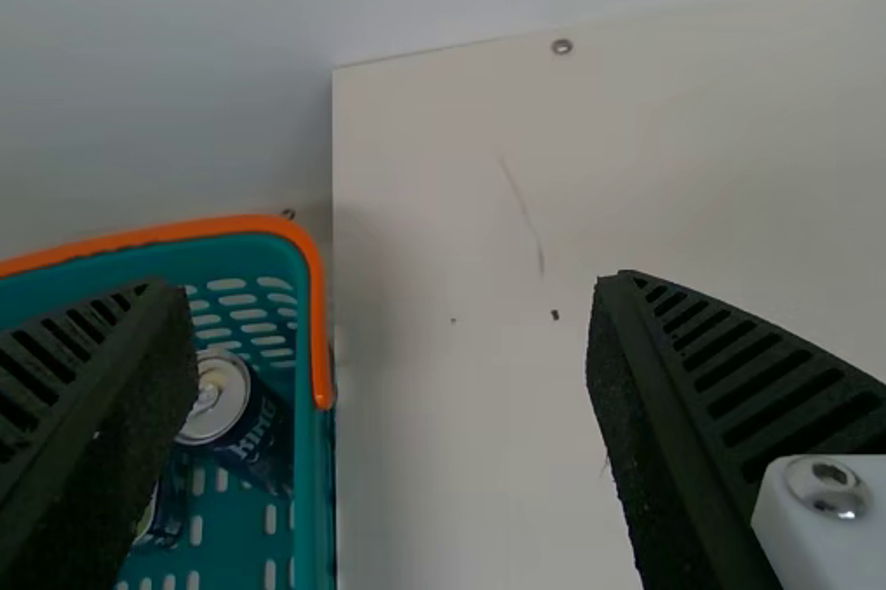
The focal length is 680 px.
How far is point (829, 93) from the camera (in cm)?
43.2
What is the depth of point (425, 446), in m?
0.36
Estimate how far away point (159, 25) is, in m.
0.47
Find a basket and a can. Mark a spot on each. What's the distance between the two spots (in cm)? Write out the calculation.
Basket: pixel (246, 589), depth ~ 46.9 cm
Can: pixel (241, 420), depth ~ 36.9 cm
Gap across the image ~ 14.8 cm
Depth gap = 46.9 - 36.9 = 10.0 cm
Total distance = sqrt(gap across the image**2 + depth gap**2) = sqrt(14.8**2 + 10.0**2) = 17.9 cm
